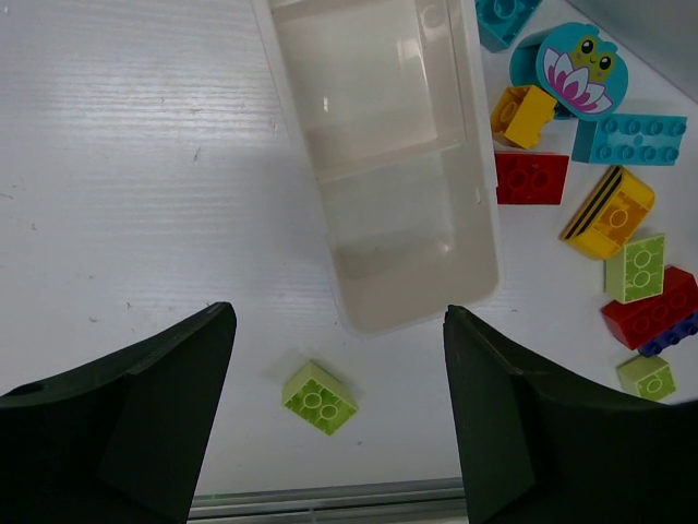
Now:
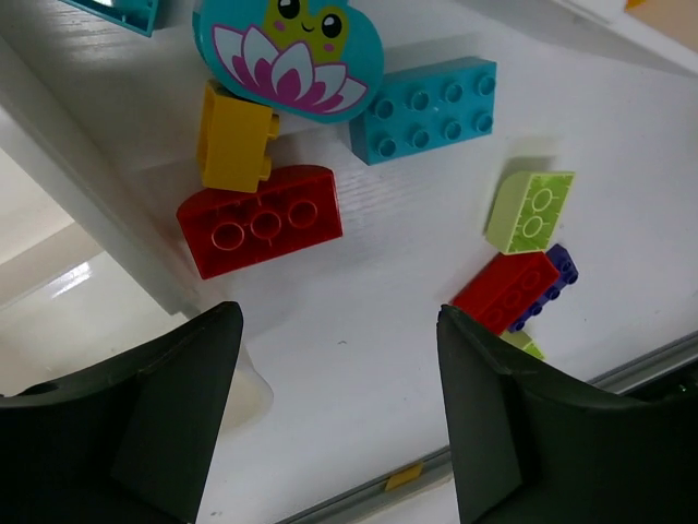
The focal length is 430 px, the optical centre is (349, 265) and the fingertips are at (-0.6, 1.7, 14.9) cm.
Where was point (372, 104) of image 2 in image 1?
[604, 121]
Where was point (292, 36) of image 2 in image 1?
[583, 63]
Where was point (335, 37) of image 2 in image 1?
[604, 70]
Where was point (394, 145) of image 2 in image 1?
[610, 152]
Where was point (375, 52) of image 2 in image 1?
[623, 84]
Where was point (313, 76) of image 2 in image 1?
[585, 88]
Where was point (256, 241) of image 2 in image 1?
[507, 188]
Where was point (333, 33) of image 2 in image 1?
[604, 67]
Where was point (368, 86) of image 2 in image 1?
[613, 103]
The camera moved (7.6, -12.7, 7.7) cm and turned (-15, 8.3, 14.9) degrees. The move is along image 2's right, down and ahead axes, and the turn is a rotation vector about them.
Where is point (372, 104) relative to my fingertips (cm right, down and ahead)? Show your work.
In image 1: (604, 121)
Lens distortion: small
Without the rotation = (604, 121) rotated by (15, -8.3, -14.9) degrees = (494, -64)
Disparity in y = -64 - 104 = -168 px
Pixels from centre = -64 - 265 = -329 px
Depth = (focal length × move down - pixels from centre × move ahead) / disparity = (430 × (-12.7) - (-329) × 7.7) / (-168) = (-5461 - (-2533.3)) / (-168) = -2927.7 / (-168) = 17.4 cm
Right of the camera = (x - centre x) × depth / focal length = (372 - 349) × 17.4 / 430 = 0.9 cm
Down from the camera = (y - centre y) × depth / focal length = (104 - 265) × 17.4 / 430 = -6.5 cm
Offset = (right, down, depth) - fingertips = (0.9, -6.5, 17.4) - (-0.6, 1.7, 14.9) = (1.5, -8.2, 2.5) cm
Would closing now pinch that exact spot? no
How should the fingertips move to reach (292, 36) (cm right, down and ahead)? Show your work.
In image 1: (583, 63)
Lens distortion: small
Without the rotation = (583, 63) rotated by (15, -8.3, -14.9) degrees = (463, -134)
Disparity in x = 463 - 292 = 171 px
Pixels from centre = 463 - 349 = 114 px
Depth = (focal length × move right - pixels from centre × move ahead) / disparity = (430 × 7.6 - 114 × 7.7) / 171 = (3268 - 877.8) / 171 = 2390.2 / 171 = 14.0 cm
Right of the camera = (x - centre x) × depth / focal length = (292 - 349) × 14.0 / 430 = -1.9 cm
Down from the camera = (y - centre y) × depth / focal length = (36 - 265) × 14.0 / 430 = -7.5 cm
Offset = (right, down, depth) - fingertips = (-1.9, -7.5, 14.0) - (-0.6, 1.7, 14.9) = (-1.3, -9.2, -0.9) cm
Would closing now pinch that exact spot? no
